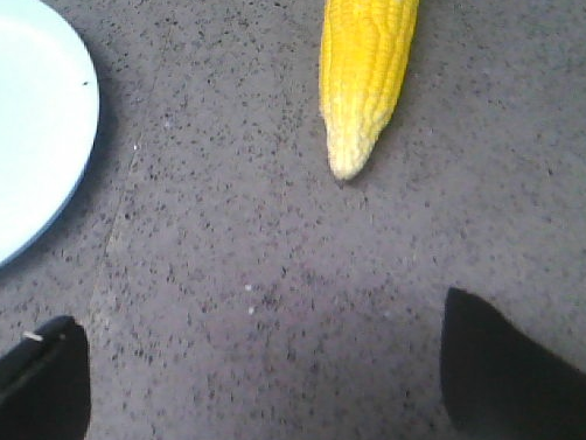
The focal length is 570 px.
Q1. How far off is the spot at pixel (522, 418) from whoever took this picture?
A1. 3.6 inches

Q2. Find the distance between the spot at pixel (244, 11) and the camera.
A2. 13.5 inches

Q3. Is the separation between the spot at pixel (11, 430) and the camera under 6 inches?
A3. yes

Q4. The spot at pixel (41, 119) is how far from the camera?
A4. 12.0 inches

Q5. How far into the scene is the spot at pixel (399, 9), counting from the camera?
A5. 11.6 inches

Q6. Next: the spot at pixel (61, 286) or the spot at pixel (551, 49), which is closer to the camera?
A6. the spot at pixel (61, 286)

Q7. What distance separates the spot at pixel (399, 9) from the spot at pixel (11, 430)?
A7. 10.6 inches

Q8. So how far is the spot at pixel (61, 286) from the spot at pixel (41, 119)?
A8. 3.7 inches

